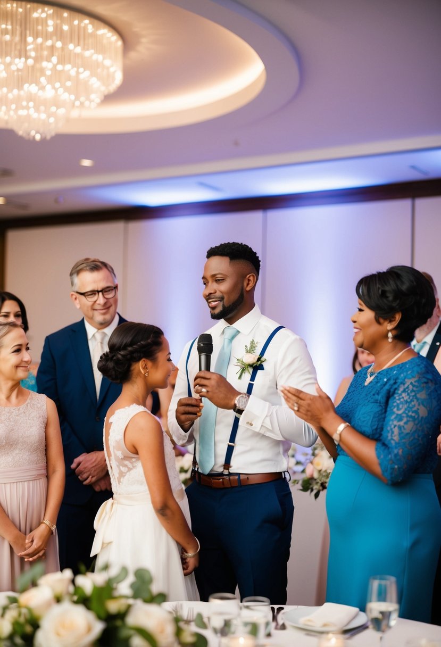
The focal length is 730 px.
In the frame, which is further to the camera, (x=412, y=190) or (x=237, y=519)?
(x=412, y=190)

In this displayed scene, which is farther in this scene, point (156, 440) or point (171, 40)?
point (171, 40)

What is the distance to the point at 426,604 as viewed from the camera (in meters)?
2.47

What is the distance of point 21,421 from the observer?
3.12 metres

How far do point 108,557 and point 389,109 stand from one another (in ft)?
12.5

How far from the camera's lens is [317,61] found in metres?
4.41

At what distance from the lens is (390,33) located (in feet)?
13.0

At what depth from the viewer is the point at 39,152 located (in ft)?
21.8

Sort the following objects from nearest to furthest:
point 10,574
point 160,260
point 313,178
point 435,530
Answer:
point 435,530
point 10,574
point 313,178
point 160,260

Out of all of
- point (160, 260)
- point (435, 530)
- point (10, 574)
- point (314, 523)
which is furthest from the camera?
point (160, 260)

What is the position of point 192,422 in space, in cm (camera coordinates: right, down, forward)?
(-12, 41, 301)

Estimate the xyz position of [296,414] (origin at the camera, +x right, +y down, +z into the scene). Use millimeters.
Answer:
(271, 328, 2627)

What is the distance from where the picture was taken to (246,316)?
3.07 meters

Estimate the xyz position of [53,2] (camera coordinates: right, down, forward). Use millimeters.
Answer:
(-960, -1842, 4203)

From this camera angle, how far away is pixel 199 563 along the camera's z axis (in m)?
2.94

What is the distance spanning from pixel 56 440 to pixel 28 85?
7.95 ft

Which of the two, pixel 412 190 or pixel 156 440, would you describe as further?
pixel 412 190

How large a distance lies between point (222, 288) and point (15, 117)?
2.44m

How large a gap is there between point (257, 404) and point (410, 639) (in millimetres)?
1294

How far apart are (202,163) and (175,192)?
104 cm

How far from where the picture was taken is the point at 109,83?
464cm

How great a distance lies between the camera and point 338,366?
7508 mm

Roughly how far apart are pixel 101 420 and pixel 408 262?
444cm
